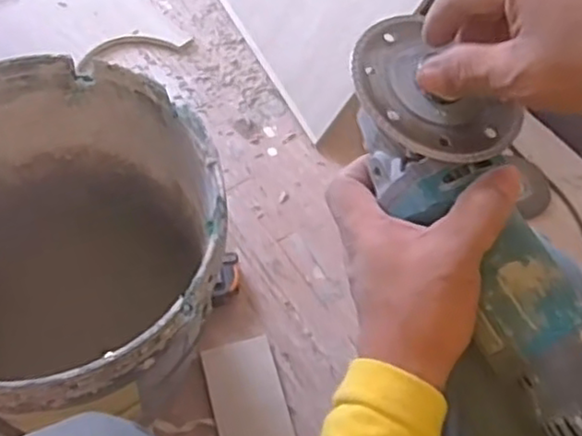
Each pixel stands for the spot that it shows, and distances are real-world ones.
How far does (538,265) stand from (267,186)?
2.042 ft

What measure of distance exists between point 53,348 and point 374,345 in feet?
1.822

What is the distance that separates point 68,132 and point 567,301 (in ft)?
1.702

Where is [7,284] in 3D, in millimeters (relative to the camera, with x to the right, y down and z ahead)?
(-318, 73, 765)

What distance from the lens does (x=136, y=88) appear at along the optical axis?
24.79 inches

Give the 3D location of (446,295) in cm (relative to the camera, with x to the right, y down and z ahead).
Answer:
(7.4, 3.6, 34.1)

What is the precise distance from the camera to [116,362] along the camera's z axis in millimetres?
510

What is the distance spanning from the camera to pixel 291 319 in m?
0.870

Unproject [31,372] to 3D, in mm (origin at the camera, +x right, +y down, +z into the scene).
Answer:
(-295, 174, 786)

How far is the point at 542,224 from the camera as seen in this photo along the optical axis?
97.0 centimetres

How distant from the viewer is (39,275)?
2.600 ft

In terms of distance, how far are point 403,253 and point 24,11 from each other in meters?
0.945

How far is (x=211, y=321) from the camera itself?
850 mm

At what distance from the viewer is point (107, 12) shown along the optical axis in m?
1.091

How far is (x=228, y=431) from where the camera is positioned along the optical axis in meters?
0.783

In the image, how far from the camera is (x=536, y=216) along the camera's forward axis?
38.06 inches
